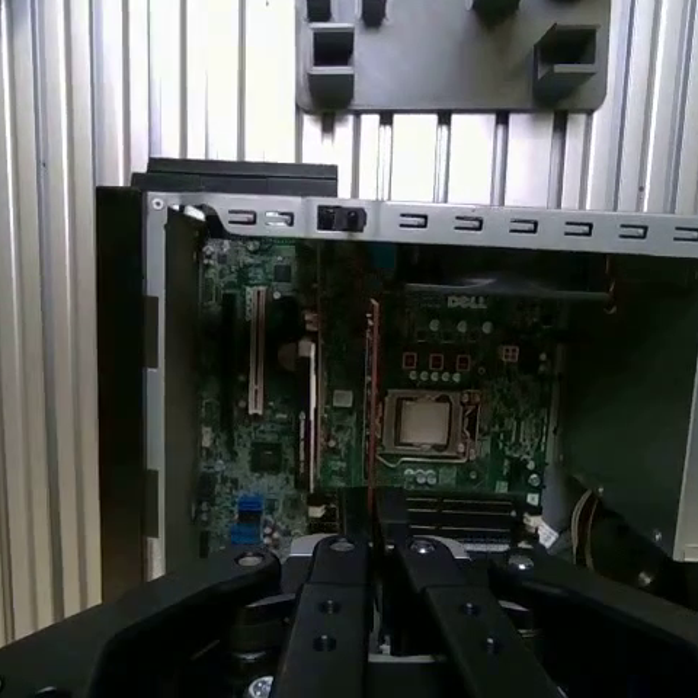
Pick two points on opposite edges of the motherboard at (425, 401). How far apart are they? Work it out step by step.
Actual size ≈ 24.6 cm
Opposite edges: (201, 395), (554, 405)
Size in the image = √((554 − 201)² + (405 − 395)²) = 353 px
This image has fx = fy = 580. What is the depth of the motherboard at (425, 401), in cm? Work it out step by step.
Distance = focal length × actual size / size in the image = 580 × 24.6 / 353 = 40.4 cm
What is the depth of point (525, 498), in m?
0.406
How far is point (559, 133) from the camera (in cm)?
38.8
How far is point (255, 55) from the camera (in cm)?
38.4
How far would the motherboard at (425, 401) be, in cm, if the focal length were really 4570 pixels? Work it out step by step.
Distance = focal length × actual size / size in the image = 4570 × 24.6 / 353 = 318.5 cm
